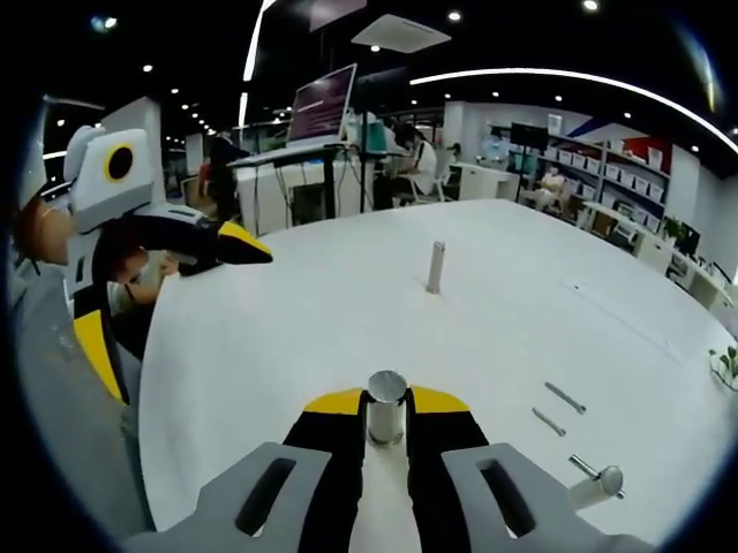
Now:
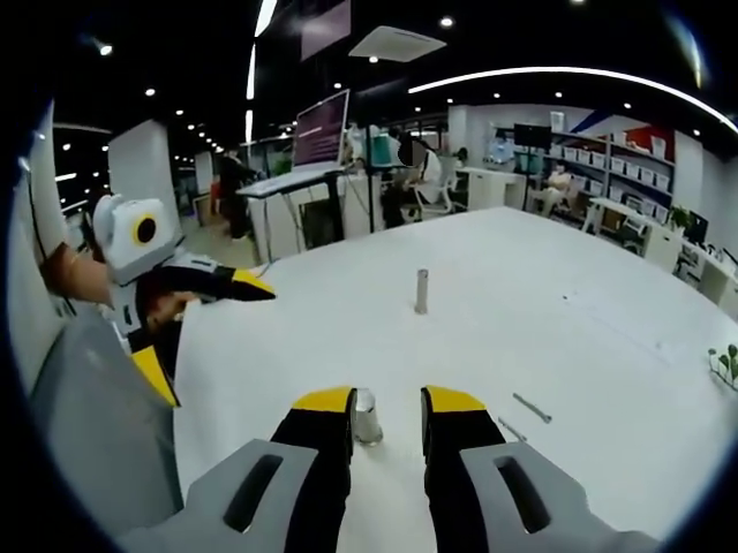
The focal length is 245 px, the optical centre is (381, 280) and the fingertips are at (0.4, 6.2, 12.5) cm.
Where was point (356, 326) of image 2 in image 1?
[360, 304]
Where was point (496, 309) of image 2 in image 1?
[511, 294]
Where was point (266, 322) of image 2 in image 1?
[256, 292]
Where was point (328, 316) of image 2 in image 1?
[326, 290]
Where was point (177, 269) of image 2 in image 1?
[151, 218]
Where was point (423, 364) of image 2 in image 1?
[442, 350]
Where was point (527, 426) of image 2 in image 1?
[563, 417]
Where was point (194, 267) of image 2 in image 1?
[172, 218]
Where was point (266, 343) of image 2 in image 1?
[254, 319]
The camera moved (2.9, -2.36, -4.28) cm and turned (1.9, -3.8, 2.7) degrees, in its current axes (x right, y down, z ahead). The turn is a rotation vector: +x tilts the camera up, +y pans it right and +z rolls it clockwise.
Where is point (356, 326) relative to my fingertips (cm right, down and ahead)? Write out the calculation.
In image 1: (360, 304)
Lens distortion: small
Corrected for the turn = (360, 304) rotated by (-1.9, 3.8, -2.7) degrees = (378, 313)
Disparity in x = 378 - 356 = 22 px
Pixels from centre = 378 - 381 = -3 px
Depth = (focal length * move right - pixels from centre * move ahead) / disparity = (245 * 2.9 - (-3) * (-4.28)) / 22 = (710.5 - 12.84) / 22 = 697.66 / 22 = 31.7 cm
Right of the camera ~ -3.3 cm
Down from the camera ~ 6.1 cm
From the fingertips = (right, down, depth) - fingertips = (-3.3, 6.1, 31.7) - (0.4, 6.2, 12.5) = (-3.7, -0.1, 19.2) cm
Would the fingertips close on that exact spot? no
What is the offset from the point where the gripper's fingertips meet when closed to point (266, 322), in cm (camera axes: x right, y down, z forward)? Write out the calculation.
In image 1: (256, 292)
Lens distortion: too large to triangulate
Estimated depth ~ 32.9 cm
Right of the camera ~ -16.9 cm
Down from the camera ~ 6.1 cm
From the fingertips = (right, down, depth) - fingertips = (-16.9, 6.1, 32.9) - (0.4, 6.2, 12.5) = (-17.3, -0.1, 20.4) cm
Would the fingertips close on that exact spot? no
